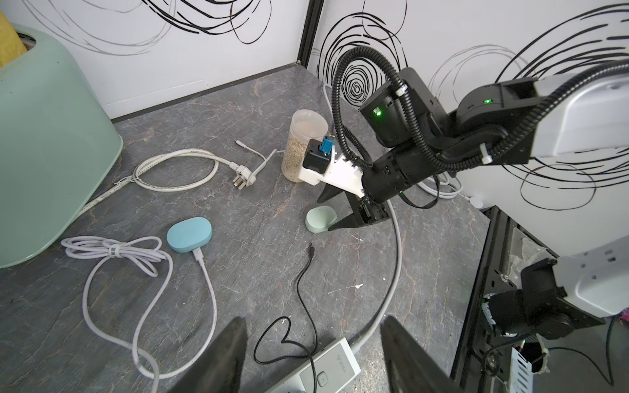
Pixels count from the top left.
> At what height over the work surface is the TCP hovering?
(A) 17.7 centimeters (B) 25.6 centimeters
(B)
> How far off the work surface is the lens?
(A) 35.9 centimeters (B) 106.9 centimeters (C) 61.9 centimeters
(A)
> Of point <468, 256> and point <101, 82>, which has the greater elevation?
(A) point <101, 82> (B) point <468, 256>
(A)
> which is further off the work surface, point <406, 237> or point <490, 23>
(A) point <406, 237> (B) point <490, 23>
(B)
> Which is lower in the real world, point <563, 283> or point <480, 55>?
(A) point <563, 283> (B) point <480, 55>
(A)
